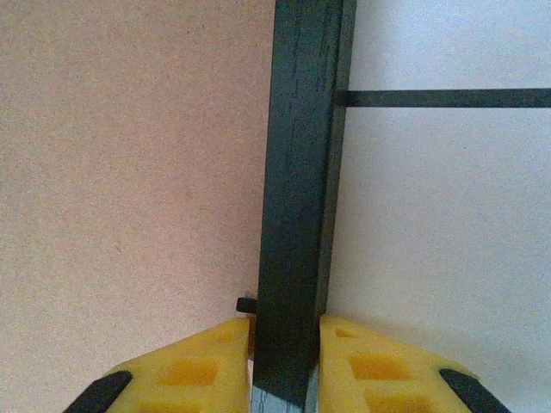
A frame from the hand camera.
> Now determine: point <145, 341> or point <266, 395>, which is farther from the camera? Format: JSON
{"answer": "point <145, 341>"}
> Does point <358, 231> appear closer to the camera than point <135, 113> in this picture? Format: JSON
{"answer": true}
> 0.05 meters: is point <312, 395> farther than that from the camera? Format: JSON
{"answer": true}
> what is distance of point <179, 22> to the camera
(Unit: m) Format: JSON
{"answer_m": 0.099}
> What distance is point <374, 56> from the camera at? (Unit: m) Format: JSON
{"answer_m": 0.081}
